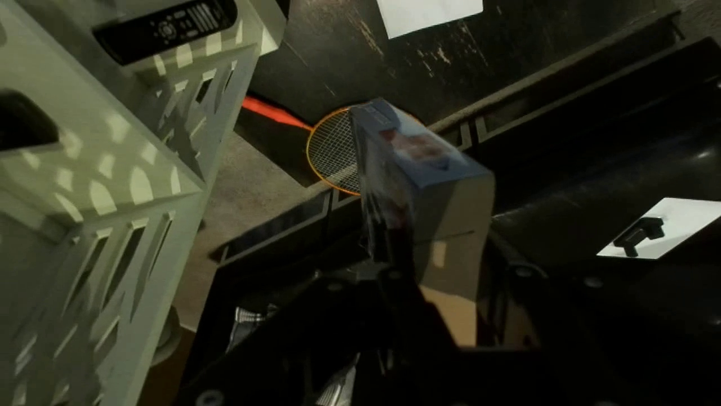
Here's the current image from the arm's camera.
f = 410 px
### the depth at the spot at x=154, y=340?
Its depth is about 37 cm.

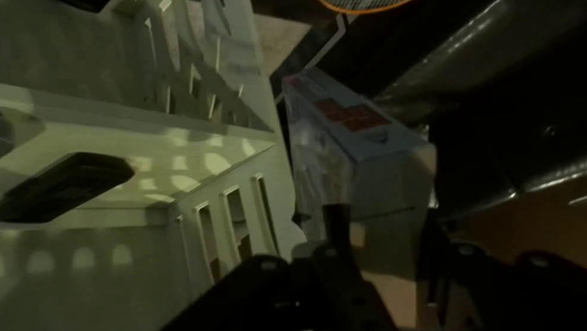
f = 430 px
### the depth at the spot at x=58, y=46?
Its depth is about 54 cm.

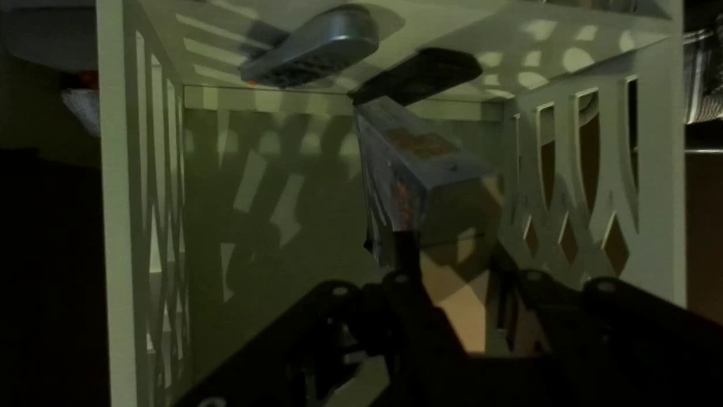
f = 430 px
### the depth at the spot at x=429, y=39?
Its depth is about 32 cm.

